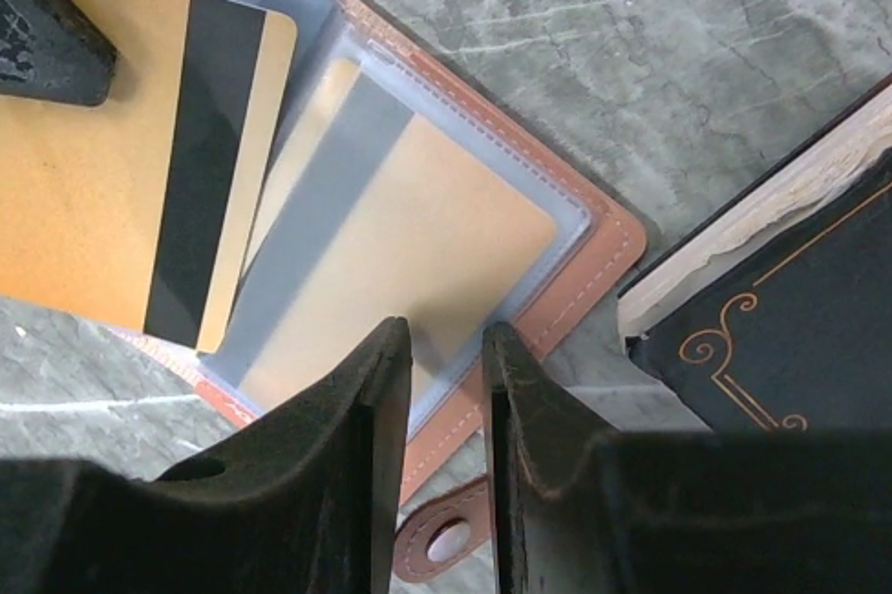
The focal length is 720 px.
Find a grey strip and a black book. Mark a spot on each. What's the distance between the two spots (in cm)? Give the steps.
Grey strip: pixel (371, 121), depth ≈ 14.3 cm
Black book: pixel (863, 291), depth ≈ 11.7 cm
Difference across the image ≈ 9.0 cm
Depth difference = 14.3 − 11.7 = 2.6 cm
Distance = √(difference across the image² + depth difference²) = √(9.0² + 2.6²) = 9.4 cm
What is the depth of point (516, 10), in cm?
13.2
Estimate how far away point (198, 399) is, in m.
0.18
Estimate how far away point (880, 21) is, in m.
0.12
